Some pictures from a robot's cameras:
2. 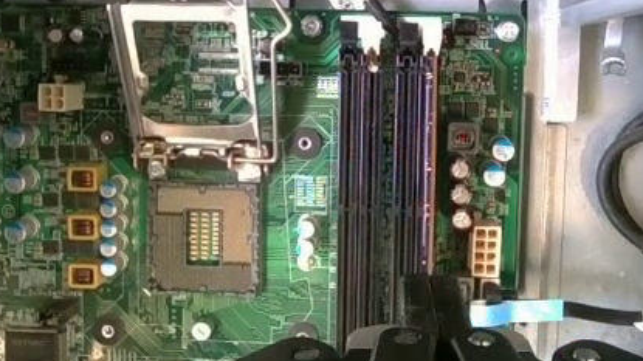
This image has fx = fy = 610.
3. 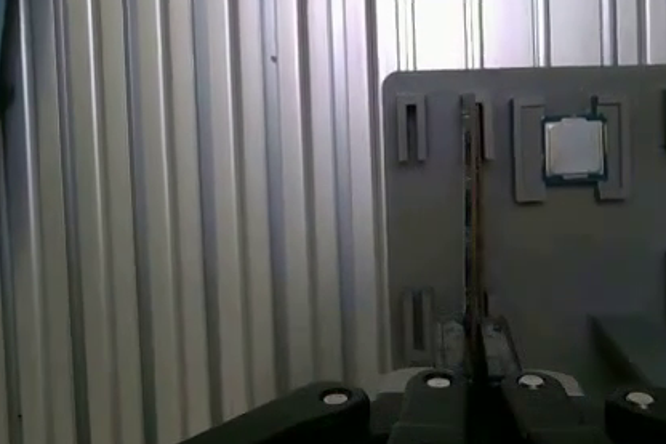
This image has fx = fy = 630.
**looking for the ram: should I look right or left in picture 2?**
right

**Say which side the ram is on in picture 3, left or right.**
right

